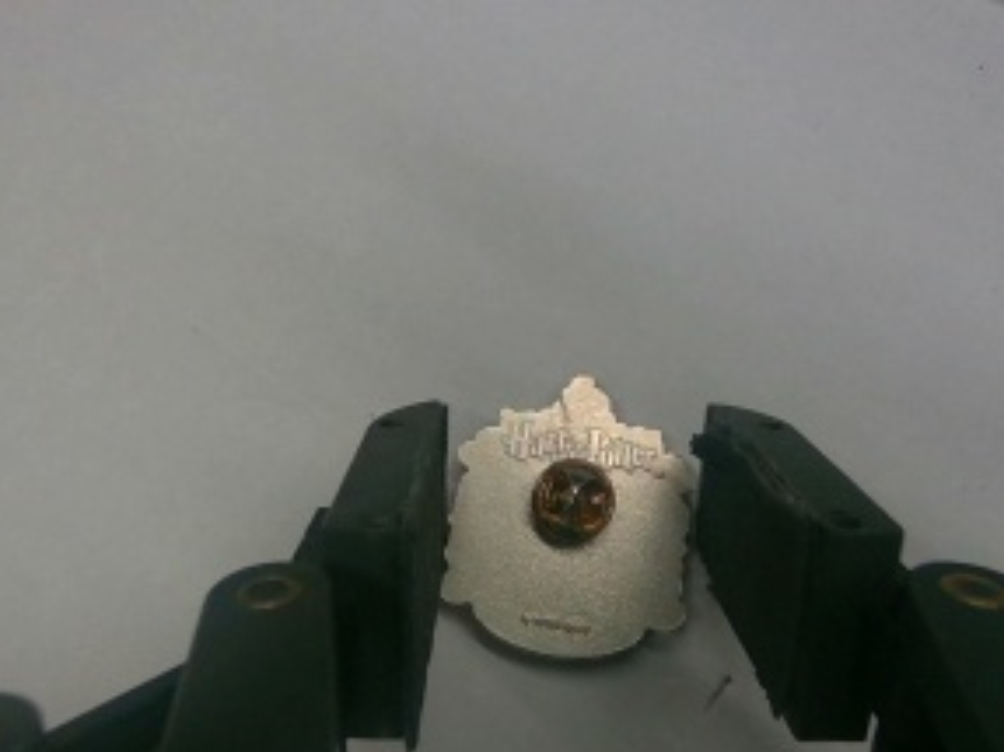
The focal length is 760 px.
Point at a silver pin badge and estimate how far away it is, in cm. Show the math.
Location: (568, 585)
Edges: (455, 508), (689, 527)
Apparent size = √((689 − 455)² + (527 − 508)²) = 235 px
Actual size ≈ 2.9 cm
Depth = focal length × actual size / apparent size = 760 × 2.9 / 235 = 9.4 cm
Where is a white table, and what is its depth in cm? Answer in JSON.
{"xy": [117, 225], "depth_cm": 12.9}
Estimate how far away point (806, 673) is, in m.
0.07
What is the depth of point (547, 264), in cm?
12.5
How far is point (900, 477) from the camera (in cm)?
11.3
